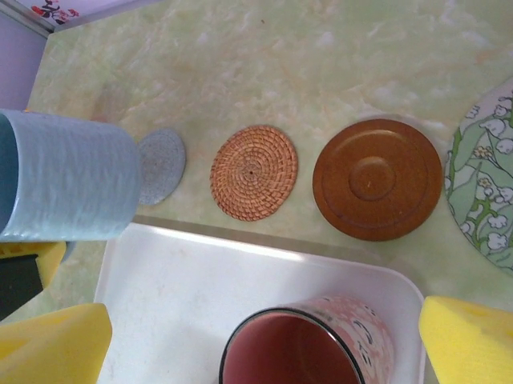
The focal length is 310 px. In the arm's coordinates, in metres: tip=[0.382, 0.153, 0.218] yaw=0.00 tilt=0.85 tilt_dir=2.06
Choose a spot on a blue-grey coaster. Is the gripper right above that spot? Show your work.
Blue-grey coaster: at (161, 150)
Going straight down, the gripper lands at: (377, 294)
Error right in the image ~ -0.249 m
Error up in the image ~ 0.187 m
Image right, in the arm's axes = (cos(yaw), sin(yaw)) = (cos(0.00), sin(0.00)) = (1.000, 0.000)
Image up, in the arm's axes = (-sin(yaw), cos(yaw)) = (0.000, 1.000)
Move = error right * image right + error up * image up = -0.249 * (1.000, 0.000) + 0.187 * (0.000, 1.000) = (-0.249, 0.187) m
New position = tip + move = (0.382, 0.153) + (-0.249, 0.187) = (0.133, 0.340) m
Distance to move = sqrt((-0.249)**2 + 0.187**2) = 0.311 m
Lined up (within 0.02 m)? 0.311 >= 0.02, so no
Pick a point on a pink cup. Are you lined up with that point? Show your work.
Pink cup: at (348, 332)
Going straight down, the gripper lands at: (377, 294)
Error right in the image ~ -0.002 m
Error up in the image ~ -0.017 m
Image right, in the arm's axes = (cos(yaw), sin(yaw)) = (cos(0.00), sin(0.00)) = (1.000, 0.000)
Image up, in the arm's axes = (-sin(yaw), cos(yaw)) = (0.000, 1.000)
Move = error right * image right + error up * image up = -0.002 * (1.000, 0.000) + (-0.017) * (0.000, 1.000) = (-0.002, -0.017) m
New position = tip + move = (0.382, 0.153) + (-0.002, -0.017) = (0.380, 0.136) m
Distance to move = sqrt((-0.002)**2 + (-0.017)**2) = 0.017 m
Lined up (within 0.02 m)? 0.017 < 0.02, so yes
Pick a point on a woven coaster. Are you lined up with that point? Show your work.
Woven coaster: at (253, 174)
Going straight down, the gripper lands at: (377, 294)
Error right in the image ~ -0.112 m
Error up in the image ~ 0.127 m
Image right, in the arm's axes = (cos(yaw), sin(yaw)) = (cos(0.00), sin(0.00)) = (1.000, 0.000)
Image up, in the arm's axes = (-sin(yaw), cos(yaw)) = (0.000, 1.000)
Move = error right * image right + error up * image up = -0.112 * (1.000, 0.000) + 0.127 * (0.000, 1.000) = (-0.112, 0.127) m
New position = tip + move = (0.382, 0.153) + (-0.112, 0.127) = (0.270, 0.280) m
Distance to move = sqrt((-0.112)**2 + 0.127**2) = 0.169 m
Lined up (within 0.02 m)? 0.169 >= 0.02, so no
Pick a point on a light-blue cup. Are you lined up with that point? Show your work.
Light-blue cup: at (70, 171)
Going straight down, the gripper lands at: (377, 294)
Error right in the image ~ -0.161 m
Error up in the image ~ 0.087 m
Image right, in the arm's axes = (cos(yaw), sin(yaw)) = (cos(0.00), sin(0.00)) = (1.000, 0.000)
Image up, in the arm's axes = (-sin(yaw), cos(yaw)) = (0.000, 1.000)
Move = error right * image right + error up * image up = -0.161 * (1.000, 0.000) + 0.087 * (0.000, 1.000) = (-0.161, 0.087) m
New position = tip + move = (0.382, 0.153) + (-0.161, 0.087) = (0.221, 0.240) m
Distance to move = sqrt((-0.161)**2 + 0.087**2) = 0.183 m
Lined up (within 0.02 m)? 0.183 >= 0.02, so no
